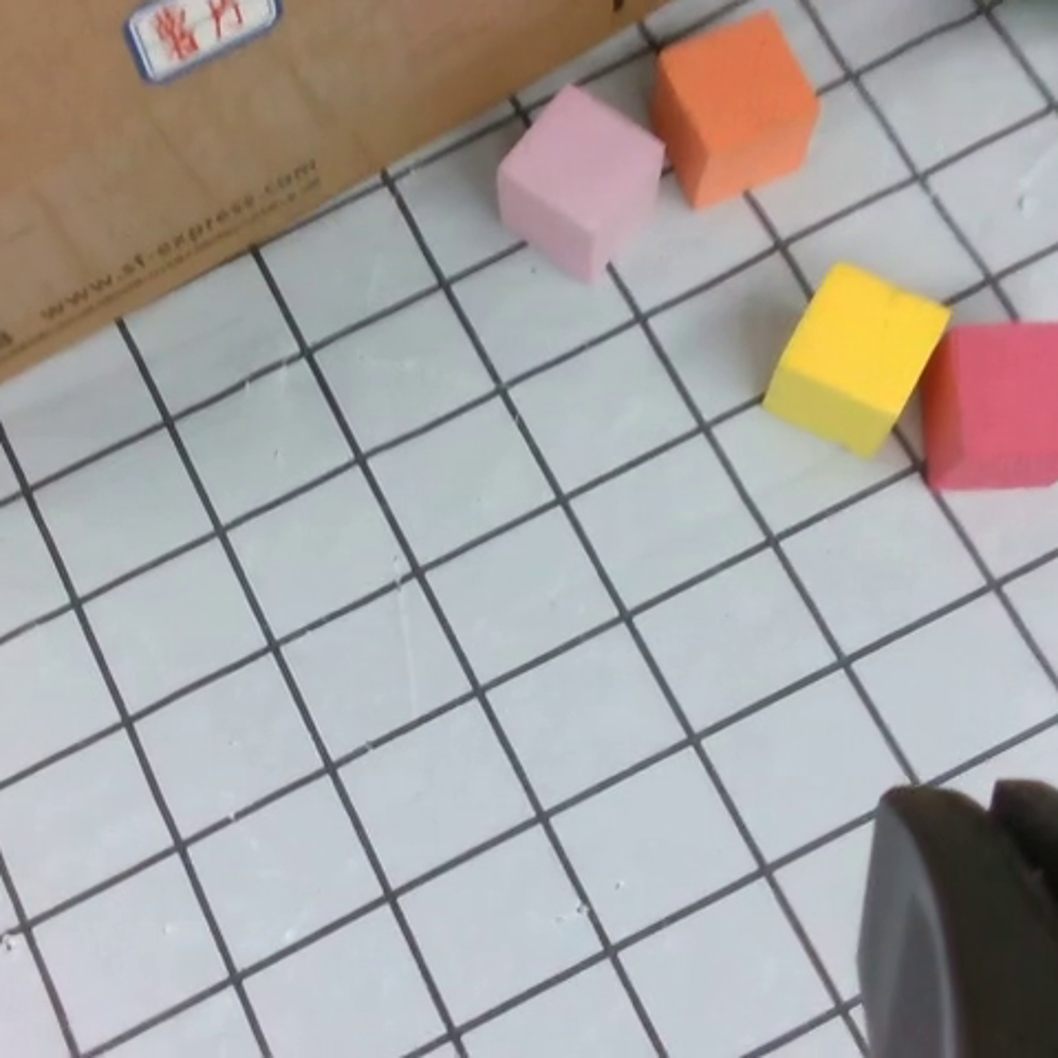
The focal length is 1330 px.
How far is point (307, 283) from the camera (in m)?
0.428
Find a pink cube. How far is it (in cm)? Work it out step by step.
Pixel: (576, 186)
Endpoints: (532, 246), (628, 119)
Size in the image = sqrt((628 - 532)^2 + (246 - 119)^2) = 159 px
Actual size ≈ 4.7 cm
Depth = focal length * actual size / size in the image = 1330 * 4.7 / 159 = 39.3 cm
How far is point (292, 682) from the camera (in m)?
0.396
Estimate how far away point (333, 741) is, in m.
0.390
